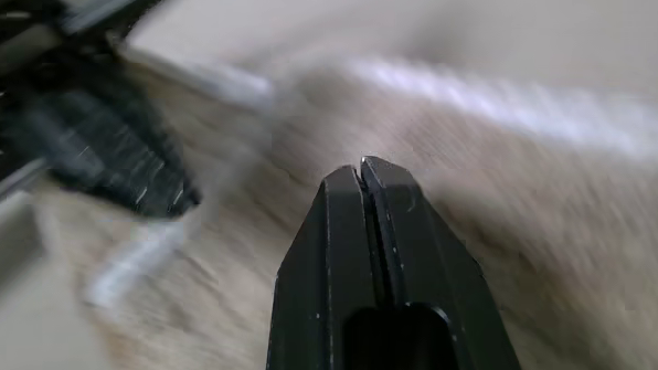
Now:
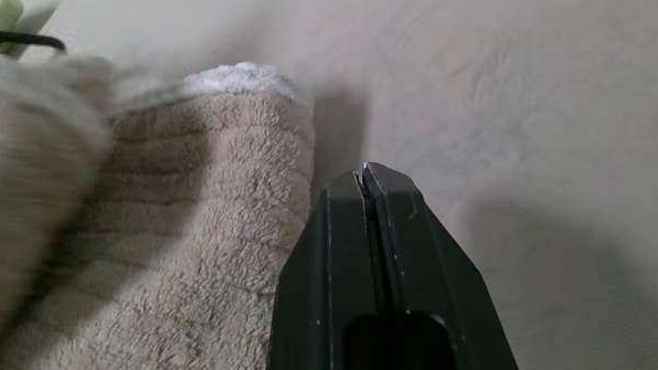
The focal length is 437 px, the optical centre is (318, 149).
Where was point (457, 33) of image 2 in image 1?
out of view
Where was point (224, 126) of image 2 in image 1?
hidden
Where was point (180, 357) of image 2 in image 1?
out of view
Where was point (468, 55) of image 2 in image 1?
out of view
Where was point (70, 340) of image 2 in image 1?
out of view
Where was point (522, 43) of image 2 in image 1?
out of view
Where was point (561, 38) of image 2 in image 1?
out of view
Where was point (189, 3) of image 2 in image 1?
out of view
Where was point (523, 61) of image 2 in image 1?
out of view
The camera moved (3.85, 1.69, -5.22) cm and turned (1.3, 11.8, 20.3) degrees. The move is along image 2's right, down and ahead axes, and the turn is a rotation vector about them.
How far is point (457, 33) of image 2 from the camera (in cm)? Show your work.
In image 1: out of view, so can't triangulate
Depth ≈ 15.9 cm
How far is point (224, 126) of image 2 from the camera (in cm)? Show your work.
In image 1: hidden, so can't triangulate
Depth ≈ 14.1 cm
